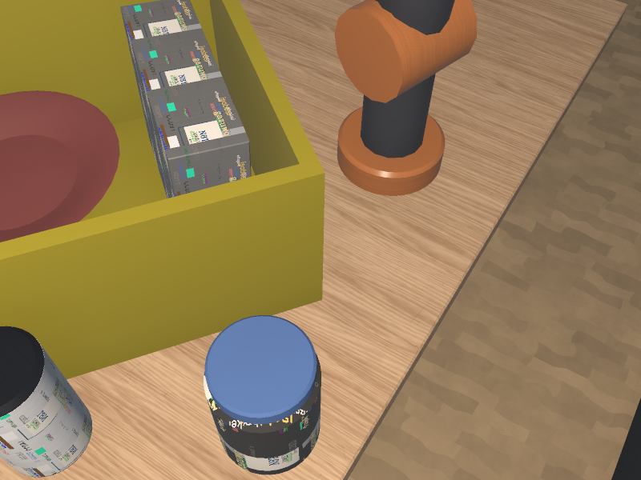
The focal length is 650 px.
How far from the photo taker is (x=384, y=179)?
635 millimetres

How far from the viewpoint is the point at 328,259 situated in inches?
24.07

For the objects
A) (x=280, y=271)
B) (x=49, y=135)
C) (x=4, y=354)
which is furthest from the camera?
(x=49, y=135)

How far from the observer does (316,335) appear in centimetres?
56.4

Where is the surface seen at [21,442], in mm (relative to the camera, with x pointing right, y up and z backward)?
(-199, -134, -431)

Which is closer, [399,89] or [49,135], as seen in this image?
[399,89]

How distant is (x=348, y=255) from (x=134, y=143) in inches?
10.52

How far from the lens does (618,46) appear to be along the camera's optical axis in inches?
75.30

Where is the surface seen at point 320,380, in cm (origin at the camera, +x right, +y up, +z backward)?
(0.0, -9.5, -43.6)

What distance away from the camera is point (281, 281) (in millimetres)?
537

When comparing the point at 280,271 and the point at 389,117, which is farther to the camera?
the point at 389,117

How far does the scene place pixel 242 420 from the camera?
1.344ft

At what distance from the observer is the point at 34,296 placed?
0.441 metres

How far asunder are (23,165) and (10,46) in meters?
0.124

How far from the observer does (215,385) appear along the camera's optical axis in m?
0.413

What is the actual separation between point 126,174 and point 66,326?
22.9cm

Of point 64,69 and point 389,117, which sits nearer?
point 389,117

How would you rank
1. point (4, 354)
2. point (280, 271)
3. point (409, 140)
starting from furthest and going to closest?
point (409, 140), point (280, 271), point (4, 354)

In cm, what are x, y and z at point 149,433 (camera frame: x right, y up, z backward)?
(-13.5, -15.3, -51.1)

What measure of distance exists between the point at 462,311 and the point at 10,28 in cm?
103.7

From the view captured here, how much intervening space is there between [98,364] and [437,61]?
379 mm

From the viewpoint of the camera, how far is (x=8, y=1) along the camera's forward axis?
22.39 inches

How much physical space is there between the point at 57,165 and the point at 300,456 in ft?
1.055
